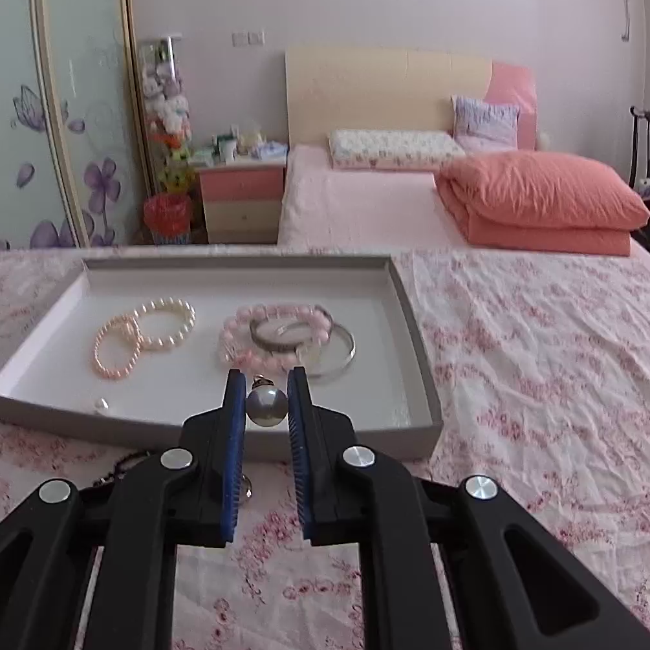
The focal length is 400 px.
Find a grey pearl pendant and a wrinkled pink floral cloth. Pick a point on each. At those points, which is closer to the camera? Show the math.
Grey pearl pendant: at (266, 402), depth ≈ 11.5 cm
Wrinkled pink floral cloth: at (582, 387), depth ≈ 23.5 cm
Compare the depths: 11.5 < 23.5
Closer to the camera: grey pearl pendant
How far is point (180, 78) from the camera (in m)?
1.918
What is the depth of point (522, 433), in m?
0.213
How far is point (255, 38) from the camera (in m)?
1.908
